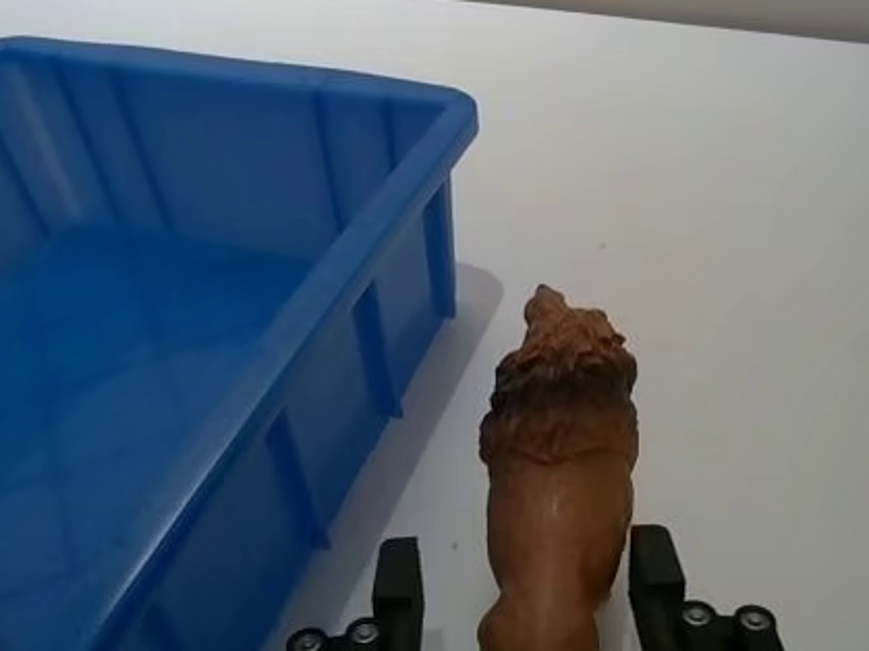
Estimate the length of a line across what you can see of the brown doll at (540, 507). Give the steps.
Actual size ≈ 3.1 cm
Edge pixels: (487, 507), (630, 509)
Apparent size = √((630 - 487)² + (509 - 507)²) = 143 px
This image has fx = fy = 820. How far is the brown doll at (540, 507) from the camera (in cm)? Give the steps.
Distance from the camera = focal length × actual size / apparent size = 820 × 3.1 / 143 = 17.8 cm
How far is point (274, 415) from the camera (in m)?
0.164
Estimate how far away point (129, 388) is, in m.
0.256
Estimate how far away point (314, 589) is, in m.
0.206
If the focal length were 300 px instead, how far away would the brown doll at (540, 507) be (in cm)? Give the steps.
Distance from the camera = focal length × actual size / apparent size = 300 × 3.1 / 143 = 6.5 cm
